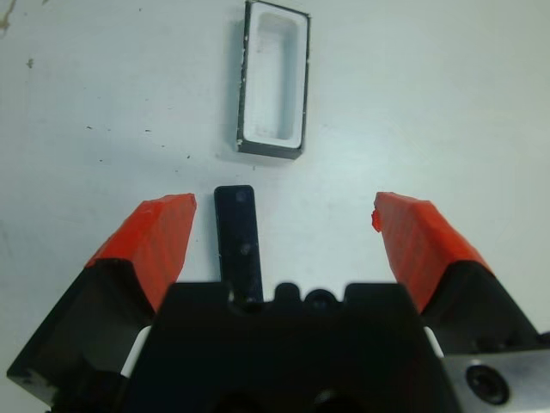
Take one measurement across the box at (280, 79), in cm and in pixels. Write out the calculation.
Real size ≈ 4.7 cm
Edges: (240, 77), (307, 81)
Size in pixels = sqrt((307 - 240)^2 + (81 - 77)^2) = 67 px
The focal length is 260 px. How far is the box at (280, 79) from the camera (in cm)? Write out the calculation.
Depth = focal length * real size / size in pixels = 260 * 4.7 / 67 = 18.2 cm
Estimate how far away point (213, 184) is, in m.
0.19
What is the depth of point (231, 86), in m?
0.19
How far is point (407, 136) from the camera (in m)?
0.23
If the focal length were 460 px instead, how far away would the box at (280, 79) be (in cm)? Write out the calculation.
Depth = focal length * real size / size in pixels = 460 * 4.7 / 67 = 32.3 cm
